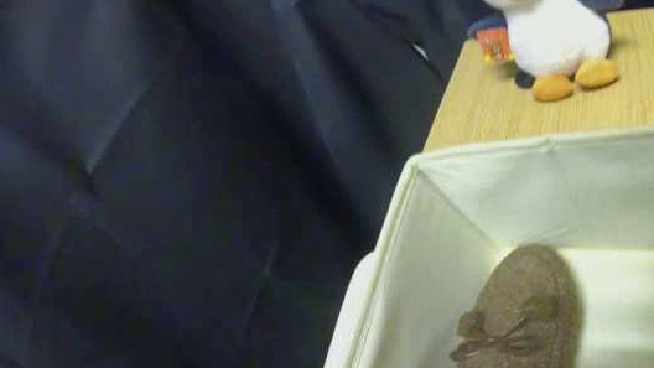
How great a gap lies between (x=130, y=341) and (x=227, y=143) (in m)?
0.43

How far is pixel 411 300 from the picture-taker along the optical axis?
246mm

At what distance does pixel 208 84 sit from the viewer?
729 mm

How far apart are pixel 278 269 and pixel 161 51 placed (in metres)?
0.53

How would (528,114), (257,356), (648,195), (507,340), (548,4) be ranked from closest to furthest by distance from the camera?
1. (648,195)
2. (507,340)
3. (548,4)
4. (528,114)
5. (257,356)

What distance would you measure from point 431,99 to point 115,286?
0.78 meters

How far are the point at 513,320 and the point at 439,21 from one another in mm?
752

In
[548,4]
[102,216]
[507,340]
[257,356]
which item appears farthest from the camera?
[257,356]

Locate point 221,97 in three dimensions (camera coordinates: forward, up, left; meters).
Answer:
(0.743, 0.189, 0.208)

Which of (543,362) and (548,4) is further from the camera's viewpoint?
(548,4)

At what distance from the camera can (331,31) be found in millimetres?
794

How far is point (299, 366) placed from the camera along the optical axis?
29.82 inches

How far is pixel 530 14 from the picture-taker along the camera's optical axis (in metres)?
0.37

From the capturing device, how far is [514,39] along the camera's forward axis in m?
0.41

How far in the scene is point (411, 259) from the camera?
0.25 meters

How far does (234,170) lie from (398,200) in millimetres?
545

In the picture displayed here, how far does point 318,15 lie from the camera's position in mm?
771

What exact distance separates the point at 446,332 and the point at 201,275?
0.53 metres

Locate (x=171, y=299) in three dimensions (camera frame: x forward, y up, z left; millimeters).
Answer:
(645, -207, 280)

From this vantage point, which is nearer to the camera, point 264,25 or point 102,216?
point 102,216

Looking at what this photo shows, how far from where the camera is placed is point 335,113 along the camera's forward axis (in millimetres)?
841

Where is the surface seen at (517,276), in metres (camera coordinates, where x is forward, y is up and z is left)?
(0.271, -0.078, -0.140)

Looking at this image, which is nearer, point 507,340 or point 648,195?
point 648,195
